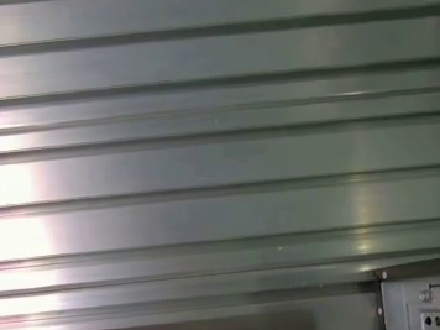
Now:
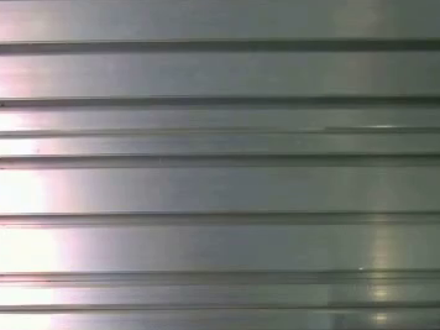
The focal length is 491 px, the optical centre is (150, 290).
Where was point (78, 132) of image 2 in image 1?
[17, 129]
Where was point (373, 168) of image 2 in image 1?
[288, 138]
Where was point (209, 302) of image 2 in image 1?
[146, 275]
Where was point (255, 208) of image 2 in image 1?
[181, 184]
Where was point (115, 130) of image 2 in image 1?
[46, 124]
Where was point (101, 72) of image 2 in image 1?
[29, 72]
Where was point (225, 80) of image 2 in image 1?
[144, 69]
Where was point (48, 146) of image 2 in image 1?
out of view
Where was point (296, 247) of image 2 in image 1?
[222, 217]
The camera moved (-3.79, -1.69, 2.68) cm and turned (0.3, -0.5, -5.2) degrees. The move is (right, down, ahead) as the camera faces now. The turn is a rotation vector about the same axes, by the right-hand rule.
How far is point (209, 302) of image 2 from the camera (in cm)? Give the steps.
Match in image 1: (146, 275)
Lens distortion: small
Without the rotation = (146, 275) rotated by (-0.3, 0.5, 5.2) degrees = (152, 277)
Shift in x = 152 - 209 = -57 px
Pixels from centre = 152 - 150 = 2 px
Depth = (focal length · move right - pixels from centre · move ahead) / shift = (491 · (-3.79) - 2 · 2.68) / (-57) = (-1860.89 - 5.36) / (-57) = -1866.25 / (-57) = 32.7 cm
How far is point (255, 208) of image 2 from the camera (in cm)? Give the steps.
Match in image 1: (181, 184)
Lens distortion: small
Without the rotation = (181, 184) rotated by (-0.3, 0.5, 5.2) degrees = (195, 190)
Shift in x = 195 - 255 = -60 px
Pixels from centre = 195 - 150 = 45 px
Depth = (focal length · move right - pixels from centre · move ahead) / shift = (491 · (-3.79) - 45 · 2.68) / (-60) = (-1860.89 - 120.6) / (-60) = -1981.49 / (-60) = 33.0 cm
